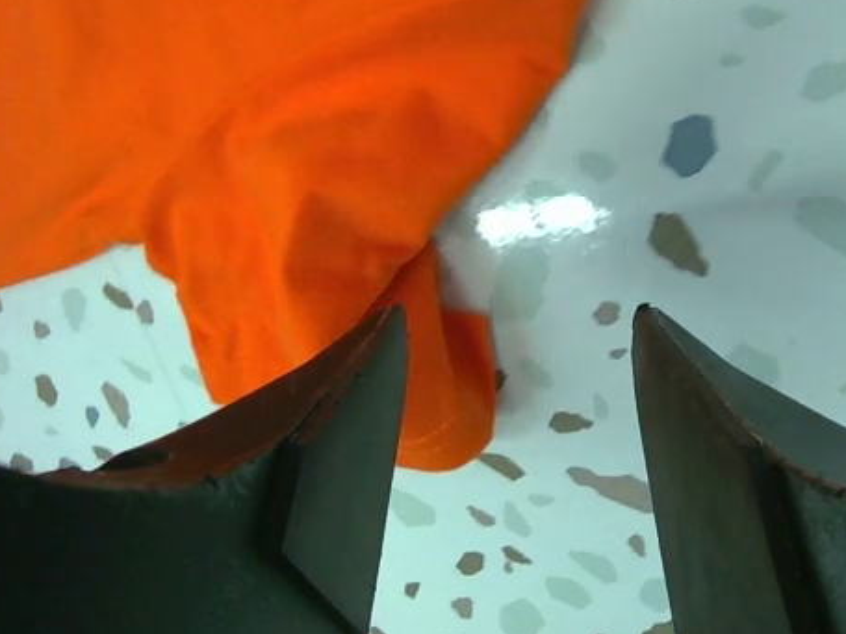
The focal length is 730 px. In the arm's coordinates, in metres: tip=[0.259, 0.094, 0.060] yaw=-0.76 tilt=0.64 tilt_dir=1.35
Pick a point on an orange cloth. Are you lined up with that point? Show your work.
Orange cloth: at (240, 23)
Spot straight below the gripper: (588, 246)
Error right in the picture ≈ -0.100 m
Error up in the picture ≈ 0.055 m
Picture right, in the arm's axes = (cos(yaw), sin(yaw)) = (cos(-0.76), sin(-0.76)) = (0.725, -0.689)
Picture up, in the arm's axes = (-sin(yaw), cos(yaw)) = (0.689, 0.725)
Move = error right * picture right + error up * picture up = -0.100 * (0.725, -0.689) + 0.055 * (0.689, 0.725) = (-0.035, 0.109) m
Goal = tip + move = (0.259, 0.094) + (-0.035, 0.109) = (0.224, 0.203) m
Distance to move = sqrt((-0.035)^2 + 0.109^2) = 0.114 m
Lined up (within 0.02 m)? 0.114 >= 0.02, so no
